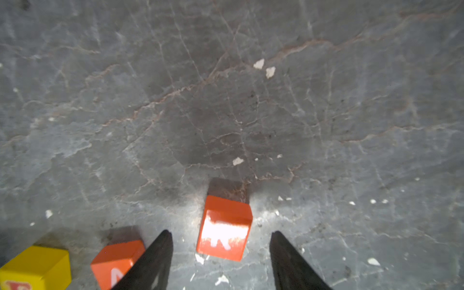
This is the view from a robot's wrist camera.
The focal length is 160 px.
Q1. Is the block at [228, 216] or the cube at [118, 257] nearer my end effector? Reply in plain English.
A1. Of the block at [228, 216] and the cube at [118, 257], the fingers are closer to the block.

